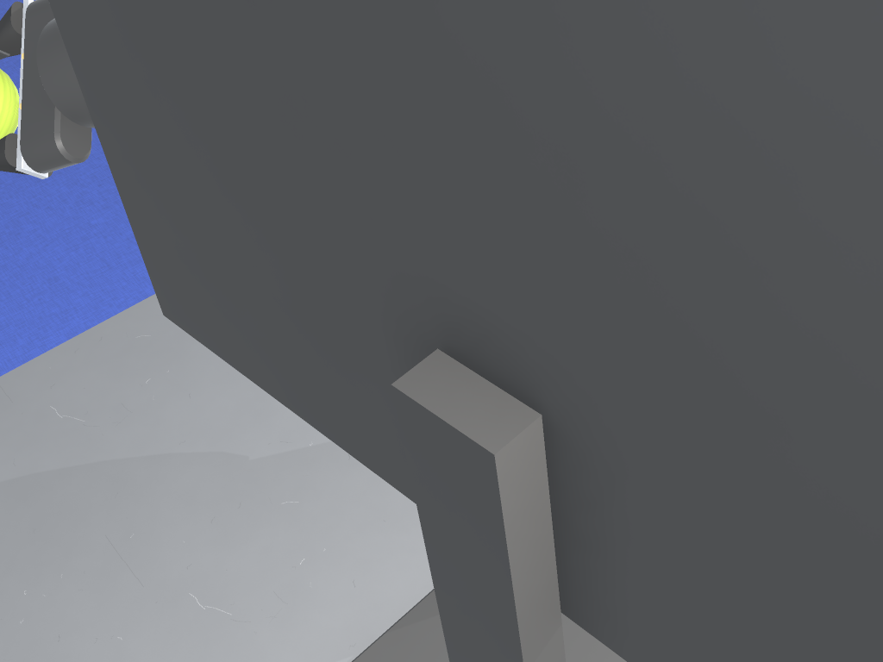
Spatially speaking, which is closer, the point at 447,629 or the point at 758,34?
the point at 758,34

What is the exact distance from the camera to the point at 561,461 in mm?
486

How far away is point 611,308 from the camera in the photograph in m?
0.405

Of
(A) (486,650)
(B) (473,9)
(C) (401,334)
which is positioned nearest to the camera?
(B) (473,9)

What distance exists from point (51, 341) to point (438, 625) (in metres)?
1.523

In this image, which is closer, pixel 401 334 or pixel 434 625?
pixel 401 334

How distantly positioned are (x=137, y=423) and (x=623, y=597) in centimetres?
47.3

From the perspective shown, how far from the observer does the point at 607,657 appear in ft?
2.313

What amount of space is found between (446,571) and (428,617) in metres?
0.184

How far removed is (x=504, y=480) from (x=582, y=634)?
0.271m

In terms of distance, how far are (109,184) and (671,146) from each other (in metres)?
2.190

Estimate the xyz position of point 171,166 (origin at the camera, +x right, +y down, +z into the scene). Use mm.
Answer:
(-126, -77, 606)

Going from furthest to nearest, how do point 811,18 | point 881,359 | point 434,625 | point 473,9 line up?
point 434,625 > point 473,9 > point 881,359 > point 811,18

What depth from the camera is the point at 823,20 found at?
0.929ft

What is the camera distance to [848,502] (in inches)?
14.67

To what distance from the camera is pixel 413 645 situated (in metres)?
0.725

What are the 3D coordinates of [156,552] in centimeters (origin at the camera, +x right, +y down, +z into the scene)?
(-17.8, 13.8, 80.7)

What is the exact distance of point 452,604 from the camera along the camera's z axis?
0.581 metres

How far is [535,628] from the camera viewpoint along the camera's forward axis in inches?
21.67

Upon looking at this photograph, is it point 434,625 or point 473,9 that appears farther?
point 434,625

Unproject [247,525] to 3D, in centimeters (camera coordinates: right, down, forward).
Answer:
(-12.2, 12.2, 81.4)

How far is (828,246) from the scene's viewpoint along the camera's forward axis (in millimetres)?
321

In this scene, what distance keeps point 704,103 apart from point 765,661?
22.5cm
